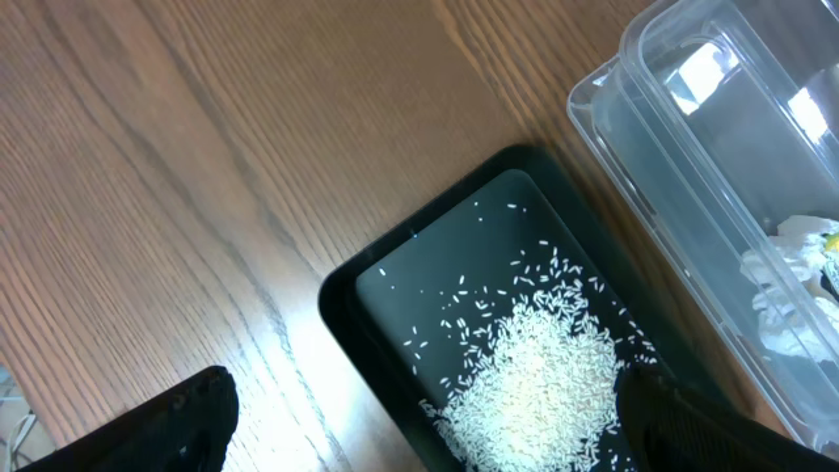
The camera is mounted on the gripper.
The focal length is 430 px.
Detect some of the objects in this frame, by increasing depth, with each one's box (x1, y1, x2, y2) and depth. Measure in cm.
1. crumpled white tissue: [741, 215, 839, 362]; 27.0 cm
2. clear plastic container: [569, 0, 839, 455]; 31.3 cm
3. white rice pile: [421, 287, 623, 472]; 31.5 cm
4. black tray: [319, 146, 725, 471]; 32.1 cm

